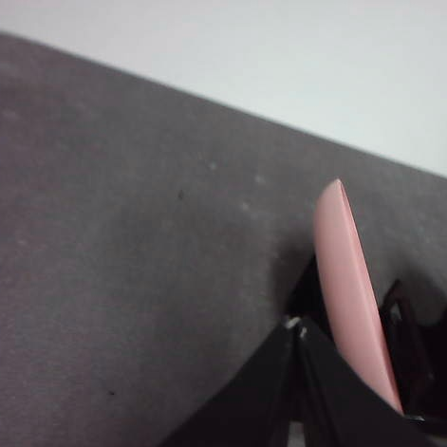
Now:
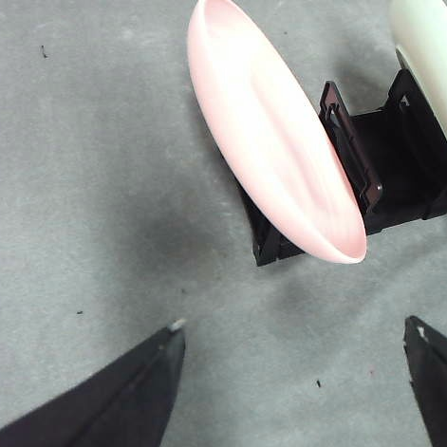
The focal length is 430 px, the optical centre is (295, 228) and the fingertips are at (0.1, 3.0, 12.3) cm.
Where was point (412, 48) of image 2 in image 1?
out of view
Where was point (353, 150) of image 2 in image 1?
[409, 340]
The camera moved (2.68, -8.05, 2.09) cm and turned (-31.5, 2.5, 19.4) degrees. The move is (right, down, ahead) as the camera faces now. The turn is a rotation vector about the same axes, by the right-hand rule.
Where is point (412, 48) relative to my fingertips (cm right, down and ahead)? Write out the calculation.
In image 1: out of view, so can't triangulate
Depth ~ 28.1 cm
Right of the camera = (x - centre x) * depth / focal length = (412 - 295) * 28.1 / 430 = 7.6 cm
Down from the camera = (y - centre y) * depth / focal length = (48 - 228) * 28.1 / 430 = -11.8 cm
Offset = (right, down, depth) - fingertips = (7.6, -11.8, 28.1) - (0.1, 3.0, 12.3) = (7.5, -14.8, 15.8) cm
Is that point where the fingertips would close? no
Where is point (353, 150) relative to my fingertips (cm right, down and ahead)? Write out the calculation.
In image 1: (409, 340)
Lens distortion: small
Without the rotation = (409, 340) rotated by (31.5, -2.5, -19.4) degrees = (383, 59)
Shift in y = 59 - 150 = -91 px
Pixels from centre = 59 - 228 = -169 px
Depth = (focal length * move down - pixels from centre * move ahead) / shift = (430 * (-8.05) - (-169) * 2.09) / (-91) = (-3461.5 - (-353.21)) / (-91) = -3108.29 / (-91) = 34.2 cm
Right of the camera = (x - centre x) * depth / focal length = (353 - 295) * 34.2 / 430 = 4.6 cm
Down from the camera = (y - centre y) * depth / focal length = (150 - 228) * 34.2 / 430 = -6.2 cm
Offset = (right, down, depth) - fingertips = (4.6, -6.2, 34.2) - (0.1, 3.0, 12.3) = (4.5, -9.2, 21.9) cm
Is that point where the fingertips would close? no
